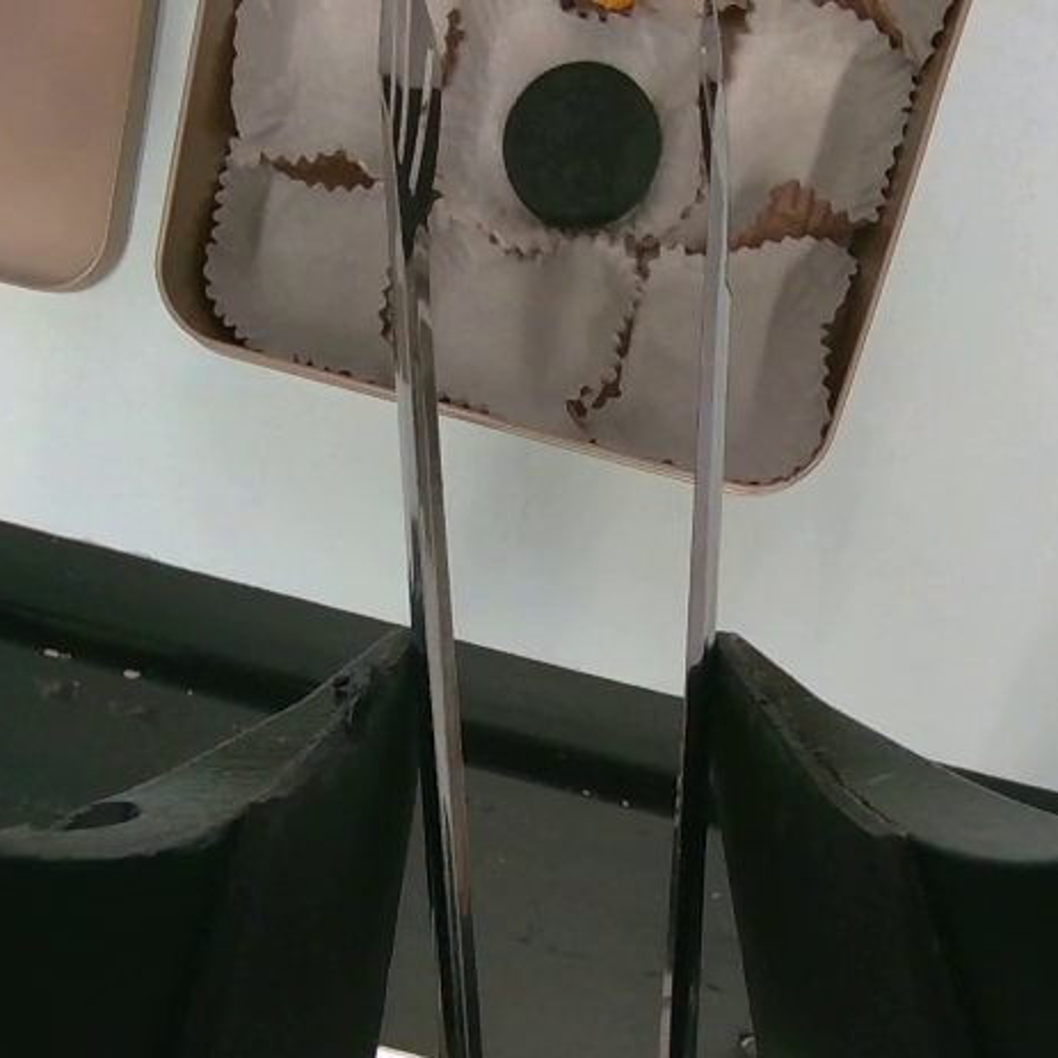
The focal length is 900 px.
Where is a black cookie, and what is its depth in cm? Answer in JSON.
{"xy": [581, 110], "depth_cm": 25.5}
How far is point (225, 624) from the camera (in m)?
0.311
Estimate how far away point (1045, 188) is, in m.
0.266
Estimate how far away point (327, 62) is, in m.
0.259
